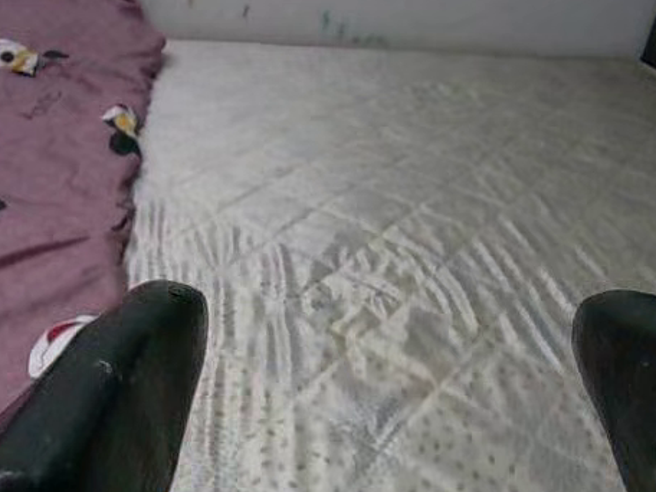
Would you say the point at [600, 248] sits under 47 in away from the camera? (yes/no) yes
what is the distance from camera to the point at [547, 209] minus the distance to the point at [425, 364] 10.9 in
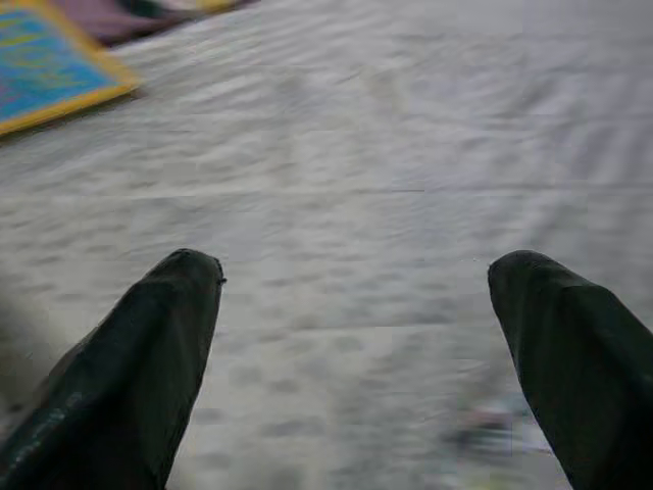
Would you say the point at [445, 470] sits under 9 in away from the camera? (yes/no) yes
what is the distance from camera to the point at [106, 68] minus the distance to the point at [296, 352] 6.2 in
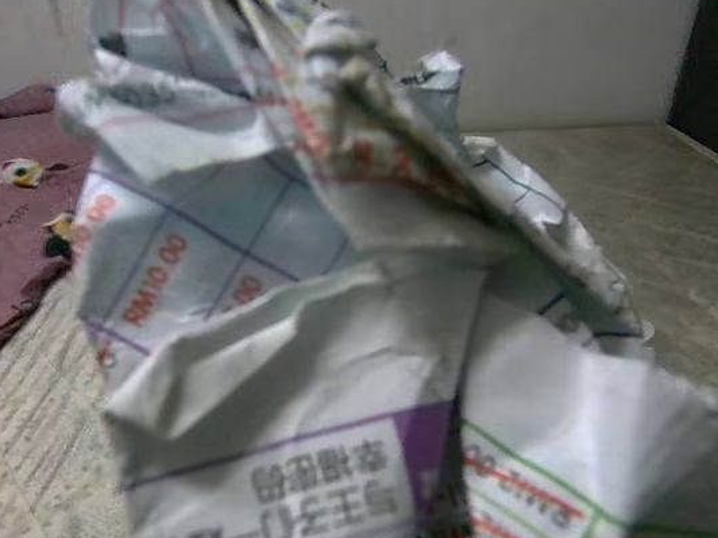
Would you say the point at [444, 24] sits under 94 in away from the camera? (yes/no) yes
